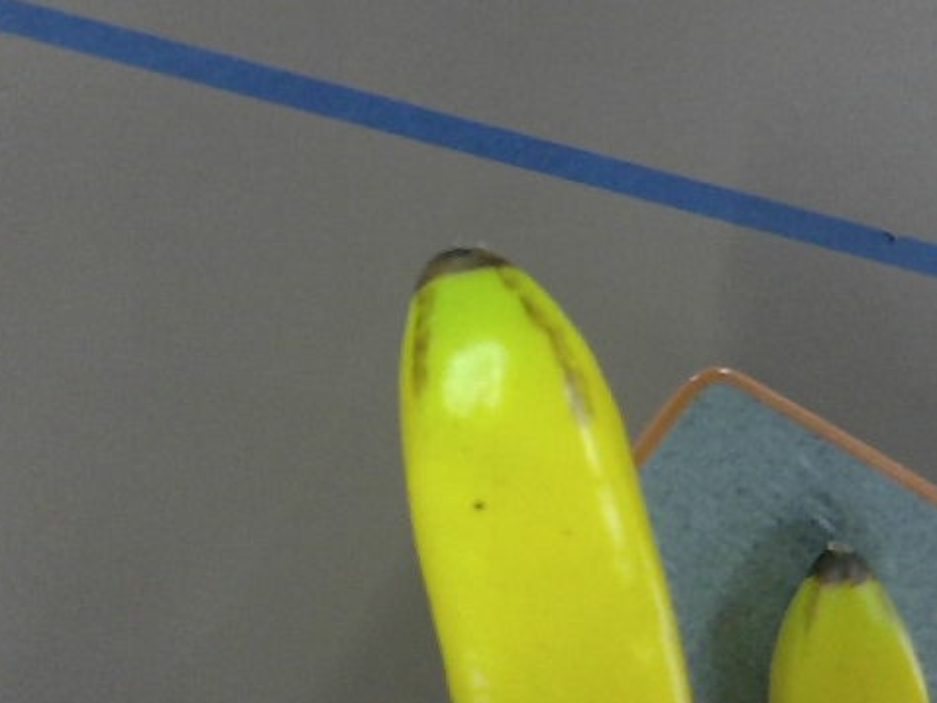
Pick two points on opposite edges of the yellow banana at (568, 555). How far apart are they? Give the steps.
Physical size ≈ 3.5 cm
Edges: (428, 583), (651, 539)
Size in the image = √((651 − 428)² + (583 − 539)²) = 227 px
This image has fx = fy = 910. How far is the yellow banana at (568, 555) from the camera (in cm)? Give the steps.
Depth = focal length × physical size ÷ size in the image = 910 × 3.5 ÷ 227 = 14.0 cm
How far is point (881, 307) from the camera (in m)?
0.28
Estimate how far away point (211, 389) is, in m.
0.25
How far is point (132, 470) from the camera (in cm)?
24.9
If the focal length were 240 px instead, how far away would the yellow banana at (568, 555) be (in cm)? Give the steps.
Depth = focal length × physical size ÷ size in the image = 240 × 3.5 ÷ 227 = 3.7 cm
